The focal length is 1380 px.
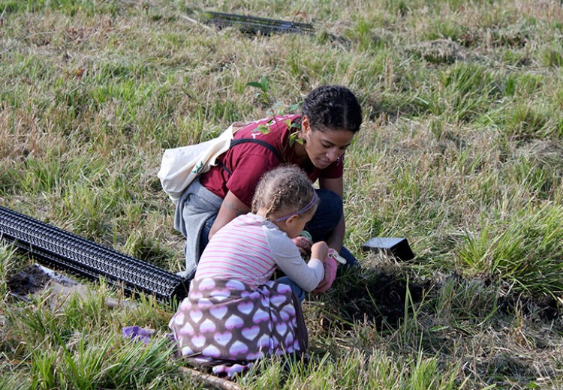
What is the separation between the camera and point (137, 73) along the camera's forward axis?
12422mm

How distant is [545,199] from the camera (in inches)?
376

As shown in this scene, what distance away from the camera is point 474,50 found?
13977 millimetres

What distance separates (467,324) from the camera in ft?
23.6

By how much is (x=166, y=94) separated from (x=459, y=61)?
3193 mm

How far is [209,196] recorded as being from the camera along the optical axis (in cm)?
739

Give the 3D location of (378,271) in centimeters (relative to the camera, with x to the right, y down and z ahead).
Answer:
(55, 43, 786)

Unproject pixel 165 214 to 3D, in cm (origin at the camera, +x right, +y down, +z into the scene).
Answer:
(-77, 13, 916)

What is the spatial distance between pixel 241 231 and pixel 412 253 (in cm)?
207

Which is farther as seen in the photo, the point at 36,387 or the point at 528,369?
the point at 528,369

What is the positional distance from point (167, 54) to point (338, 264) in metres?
5.99

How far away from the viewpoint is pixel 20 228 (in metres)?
7.86

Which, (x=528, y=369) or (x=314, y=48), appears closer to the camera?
(x=528, y=369)

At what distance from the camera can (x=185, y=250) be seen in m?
8.23

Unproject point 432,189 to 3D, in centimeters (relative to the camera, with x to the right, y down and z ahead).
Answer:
(103, -4, 939)

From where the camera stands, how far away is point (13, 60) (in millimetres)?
12523

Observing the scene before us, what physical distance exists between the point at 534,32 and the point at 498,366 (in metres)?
8.41

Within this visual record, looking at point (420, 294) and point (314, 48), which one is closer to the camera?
point (420, 294)

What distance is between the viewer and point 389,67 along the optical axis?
12297 mm

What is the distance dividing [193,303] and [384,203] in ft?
10.3

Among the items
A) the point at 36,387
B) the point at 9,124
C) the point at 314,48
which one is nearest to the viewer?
the point at 36,387

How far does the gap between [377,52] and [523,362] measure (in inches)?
273

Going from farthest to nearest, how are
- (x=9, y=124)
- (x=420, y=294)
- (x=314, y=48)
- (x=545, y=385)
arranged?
(x=314, y=48) > (x=9, y=124) > (x=420, y=294) > (x=545, y=385)
